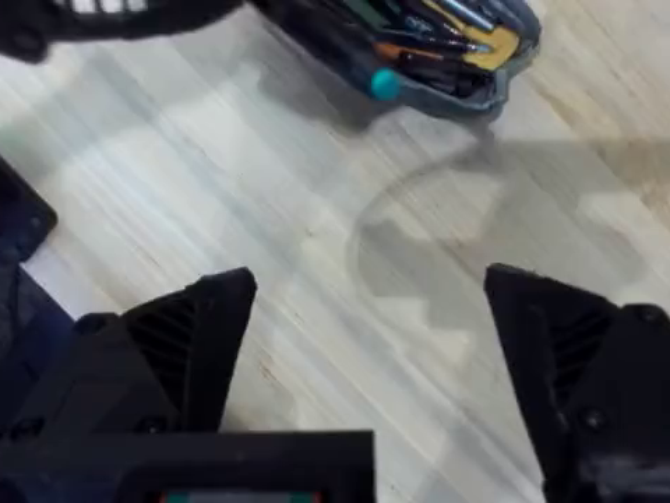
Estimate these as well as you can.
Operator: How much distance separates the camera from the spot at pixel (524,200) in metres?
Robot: Around 0.399 meters
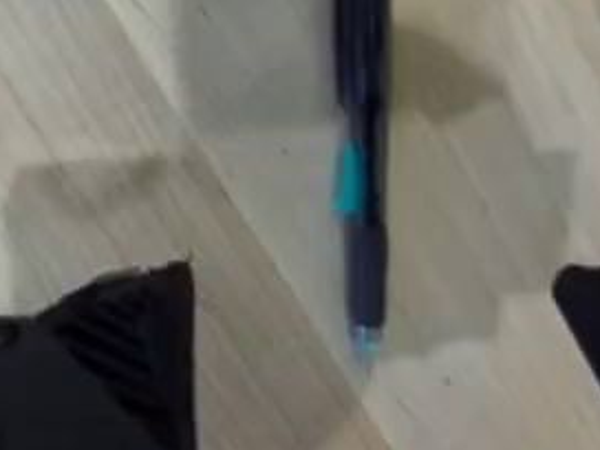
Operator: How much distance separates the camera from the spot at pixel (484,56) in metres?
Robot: Around 0.262 meters
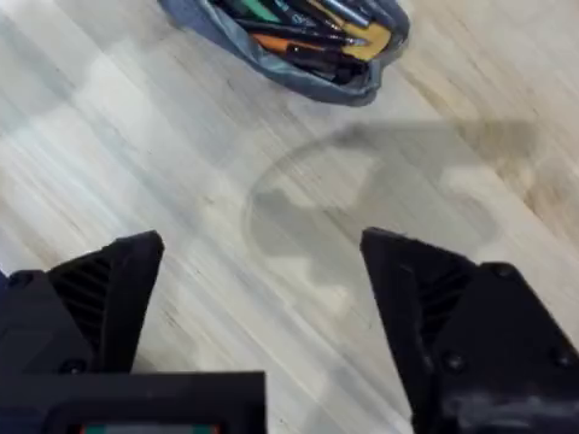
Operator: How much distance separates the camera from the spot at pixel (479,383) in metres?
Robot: Around 0.099 meters
